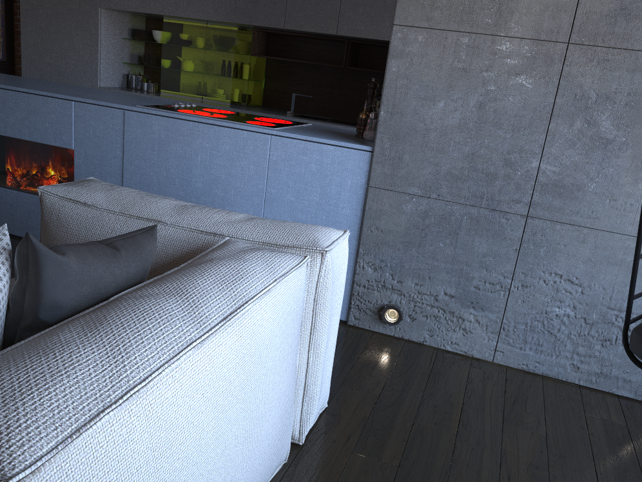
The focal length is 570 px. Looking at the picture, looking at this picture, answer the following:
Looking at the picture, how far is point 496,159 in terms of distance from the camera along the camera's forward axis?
2.31 meters

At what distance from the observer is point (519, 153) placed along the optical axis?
2276mm

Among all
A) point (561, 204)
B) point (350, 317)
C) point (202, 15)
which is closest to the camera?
point (561, 204)

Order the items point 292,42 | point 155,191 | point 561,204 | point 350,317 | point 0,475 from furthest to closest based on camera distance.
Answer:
point 292,42 > point 155,191 > point 350,317 > point 561,204 > point 0,475

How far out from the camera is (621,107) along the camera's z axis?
2.12 meters

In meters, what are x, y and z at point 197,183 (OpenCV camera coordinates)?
(-0.60, -0.28, 2.80)

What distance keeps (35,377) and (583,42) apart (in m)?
2.11

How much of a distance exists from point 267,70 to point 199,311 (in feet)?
16.2

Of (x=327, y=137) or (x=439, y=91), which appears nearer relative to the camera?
(x=439, y=91)

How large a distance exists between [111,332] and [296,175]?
1.72 metres

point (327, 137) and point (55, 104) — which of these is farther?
point (55, 104)

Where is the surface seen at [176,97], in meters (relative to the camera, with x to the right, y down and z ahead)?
(-1.38, -1.37, 5.47)

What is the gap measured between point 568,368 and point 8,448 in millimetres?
2253

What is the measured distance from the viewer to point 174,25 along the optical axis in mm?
5512

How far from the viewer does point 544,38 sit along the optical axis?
215 centimetres

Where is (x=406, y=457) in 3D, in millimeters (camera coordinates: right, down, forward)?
(270, 686, 1806)

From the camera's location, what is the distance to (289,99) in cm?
569

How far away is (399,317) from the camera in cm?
258

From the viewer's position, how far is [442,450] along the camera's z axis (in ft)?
6.12

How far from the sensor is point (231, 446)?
3.74ft

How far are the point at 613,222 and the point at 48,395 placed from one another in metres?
2.10

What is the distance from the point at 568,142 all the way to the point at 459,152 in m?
0.41
